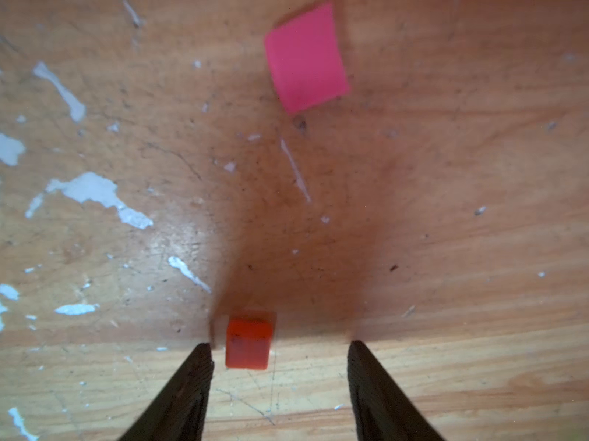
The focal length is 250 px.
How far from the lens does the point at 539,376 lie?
0.406 ft

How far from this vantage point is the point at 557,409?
13.4cm

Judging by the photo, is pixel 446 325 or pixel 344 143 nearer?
pixel 344 143

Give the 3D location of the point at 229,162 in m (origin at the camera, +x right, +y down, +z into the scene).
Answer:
(-0.020, -0.017, 0.075)

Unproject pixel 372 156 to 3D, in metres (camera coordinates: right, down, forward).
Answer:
(0.024, -0.019, 0.078)

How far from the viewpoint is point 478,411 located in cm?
13.1

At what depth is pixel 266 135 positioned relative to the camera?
0.073 meters

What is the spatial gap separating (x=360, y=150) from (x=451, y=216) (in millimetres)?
40

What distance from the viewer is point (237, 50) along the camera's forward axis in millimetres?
64

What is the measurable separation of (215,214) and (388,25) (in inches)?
2.79

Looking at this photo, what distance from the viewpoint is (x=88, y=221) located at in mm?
79

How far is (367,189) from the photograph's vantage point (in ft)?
0.269

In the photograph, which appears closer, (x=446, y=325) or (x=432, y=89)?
(x=432, y=89)

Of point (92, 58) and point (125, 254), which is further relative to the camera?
point (125, 254)

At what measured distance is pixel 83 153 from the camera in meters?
0.071

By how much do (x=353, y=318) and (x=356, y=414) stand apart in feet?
0.097

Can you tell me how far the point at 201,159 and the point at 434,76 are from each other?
0.233ft
